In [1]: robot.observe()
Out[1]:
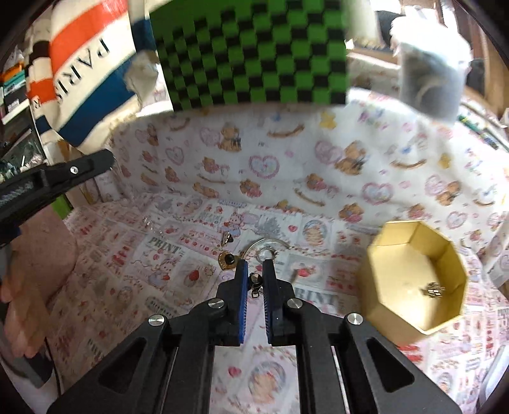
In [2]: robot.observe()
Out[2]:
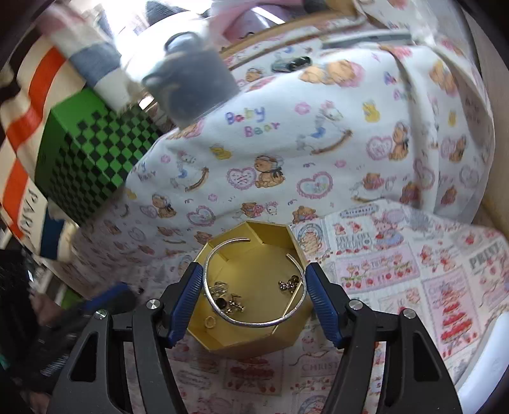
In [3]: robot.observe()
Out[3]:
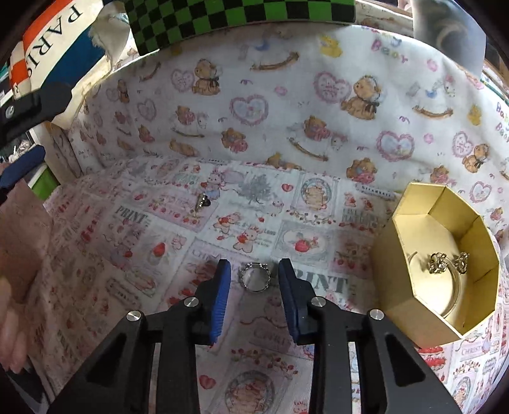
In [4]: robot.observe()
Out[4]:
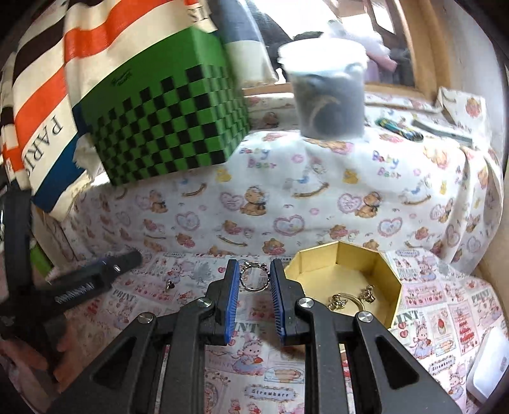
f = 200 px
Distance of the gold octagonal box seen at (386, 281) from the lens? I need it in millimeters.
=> 162
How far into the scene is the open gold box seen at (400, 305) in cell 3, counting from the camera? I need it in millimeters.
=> 77
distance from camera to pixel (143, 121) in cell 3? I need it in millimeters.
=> 201
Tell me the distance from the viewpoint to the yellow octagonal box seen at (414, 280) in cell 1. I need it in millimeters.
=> 148
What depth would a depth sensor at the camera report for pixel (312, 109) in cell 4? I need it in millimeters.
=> 168
